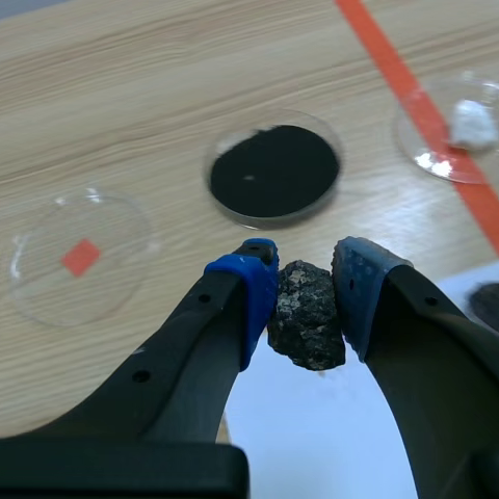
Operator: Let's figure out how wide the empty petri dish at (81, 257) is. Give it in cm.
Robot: 9.1
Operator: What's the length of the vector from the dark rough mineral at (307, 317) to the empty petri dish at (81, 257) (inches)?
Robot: 6.8
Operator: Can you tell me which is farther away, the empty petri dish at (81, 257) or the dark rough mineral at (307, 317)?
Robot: empty petri dish
